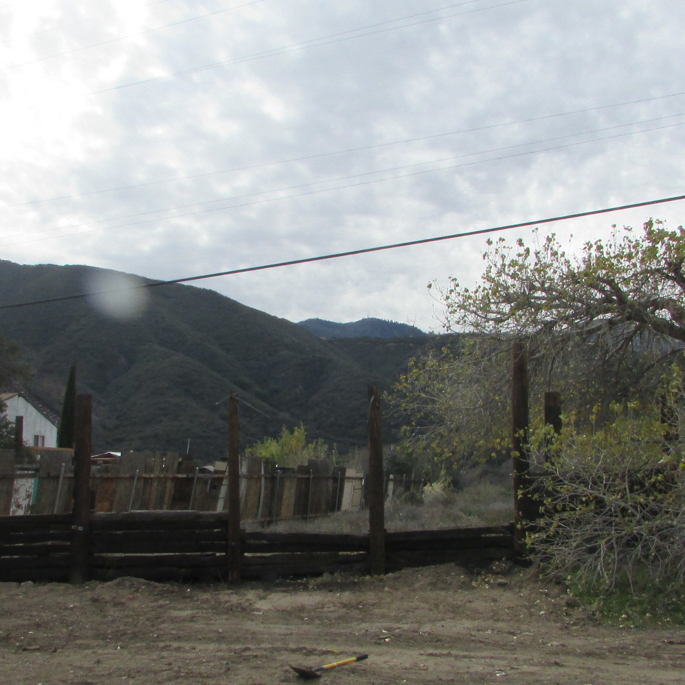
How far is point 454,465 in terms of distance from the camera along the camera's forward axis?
14855 millimetres

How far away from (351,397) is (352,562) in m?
60.8

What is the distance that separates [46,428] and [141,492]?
59.1 metres

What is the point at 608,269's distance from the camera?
12359mm

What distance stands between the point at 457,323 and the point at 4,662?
8.94m

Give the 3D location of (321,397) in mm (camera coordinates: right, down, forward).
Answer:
(-1925, 5075, 74474)

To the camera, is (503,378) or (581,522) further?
(503,378)

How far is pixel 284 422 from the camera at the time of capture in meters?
70.1

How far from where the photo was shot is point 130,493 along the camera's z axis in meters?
15.4

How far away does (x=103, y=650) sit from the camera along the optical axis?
7.92 metres

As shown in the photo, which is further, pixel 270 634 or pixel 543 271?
pixel 543 271

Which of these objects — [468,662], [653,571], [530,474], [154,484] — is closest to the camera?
[468,662]

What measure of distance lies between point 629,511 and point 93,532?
7345mm

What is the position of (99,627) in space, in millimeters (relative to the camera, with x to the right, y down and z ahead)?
(-2712, 3181, 8998)

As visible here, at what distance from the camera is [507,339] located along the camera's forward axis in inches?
521

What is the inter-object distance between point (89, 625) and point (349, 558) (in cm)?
380

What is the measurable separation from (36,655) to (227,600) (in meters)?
3.11

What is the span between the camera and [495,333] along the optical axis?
1352 cm

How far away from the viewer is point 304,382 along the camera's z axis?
79082mm

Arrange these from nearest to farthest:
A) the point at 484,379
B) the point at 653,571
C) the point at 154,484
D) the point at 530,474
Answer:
the point at 653,571
the point at 530,474
the point at 484,379
the point at 154,484

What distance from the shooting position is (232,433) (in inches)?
469

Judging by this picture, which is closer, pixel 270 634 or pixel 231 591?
pixel 270 634

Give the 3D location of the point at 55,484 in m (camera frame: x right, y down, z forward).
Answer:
(-4.79, 2.39, 13.64)
